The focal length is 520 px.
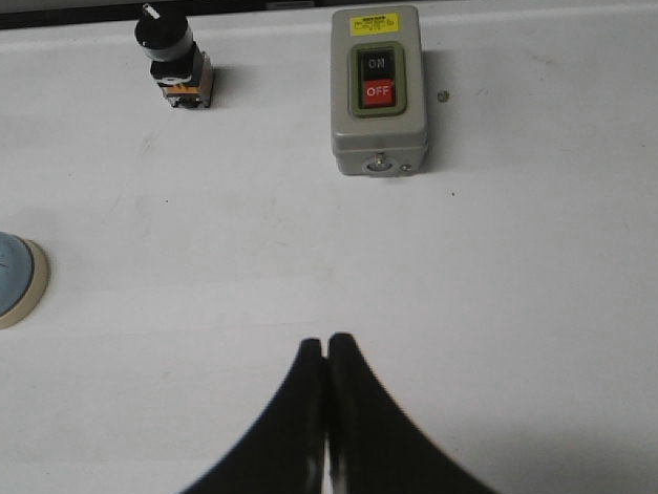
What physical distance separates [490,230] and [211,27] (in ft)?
0.880

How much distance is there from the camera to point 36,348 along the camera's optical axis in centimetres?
32.5

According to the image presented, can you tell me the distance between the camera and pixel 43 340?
32.6 centimetres

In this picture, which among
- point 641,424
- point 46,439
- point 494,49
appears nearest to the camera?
point 641,424

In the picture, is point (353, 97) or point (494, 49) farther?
point (494, 49)

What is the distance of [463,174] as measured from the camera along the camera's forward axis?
342mm

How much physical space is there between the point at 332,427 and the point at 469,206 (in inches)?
10.34

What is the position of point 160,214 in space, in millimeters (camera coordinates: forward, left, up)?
(352, 115, 22)

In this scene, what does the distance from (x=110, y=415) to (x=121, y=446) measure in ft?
0.062

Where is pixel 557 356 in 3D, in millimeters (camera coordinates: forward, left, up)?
(295, -129, -61)

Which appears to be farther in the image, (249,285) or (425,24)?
(425,24)

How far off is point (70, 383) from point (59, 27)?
0.292 m

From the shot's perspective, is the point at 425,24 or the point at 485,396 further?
the point at 425,24

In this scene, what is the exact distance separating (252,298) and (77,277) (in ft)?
0.389

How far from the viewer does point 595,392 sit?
287mm

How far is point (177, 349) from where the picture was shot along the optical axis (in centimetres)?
31.7

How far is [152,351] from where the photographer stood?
0.318 meters

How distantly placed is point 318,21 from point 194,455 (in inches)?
12.60

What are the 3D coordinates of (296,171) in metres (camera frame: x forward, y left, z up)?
(0.356, 0.023, 0.052)

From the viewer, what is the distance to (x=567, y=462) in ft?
0.906

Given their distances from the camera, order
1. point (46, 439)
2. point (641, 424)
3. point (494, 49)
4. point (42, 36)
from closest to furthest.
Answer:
point (641, 424)
point (46, 439)
point (494, 49)
point (42, 36)

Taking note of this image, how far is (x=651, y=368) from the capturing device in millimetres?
289

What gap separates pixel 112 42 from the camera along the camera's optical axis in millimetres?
412
